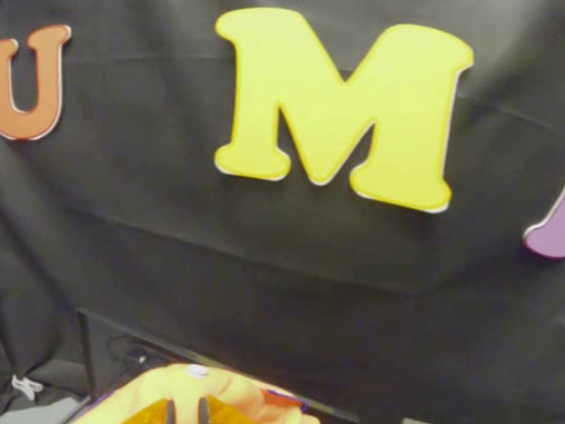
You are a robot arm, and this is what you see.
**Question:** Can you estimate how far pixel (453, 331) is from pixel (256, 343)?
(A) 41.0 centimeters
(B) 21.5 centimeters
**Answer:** (A)

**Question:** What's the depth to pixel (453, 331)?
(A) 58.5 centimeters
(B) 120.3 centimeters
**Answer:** (A)

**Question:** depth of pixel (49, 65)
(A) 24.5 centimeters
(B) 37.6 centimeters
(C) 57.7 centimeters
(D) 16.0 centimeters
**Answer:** (C)

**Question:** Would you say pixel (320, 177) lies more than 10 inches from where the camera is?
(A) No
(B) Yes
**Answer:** (B)

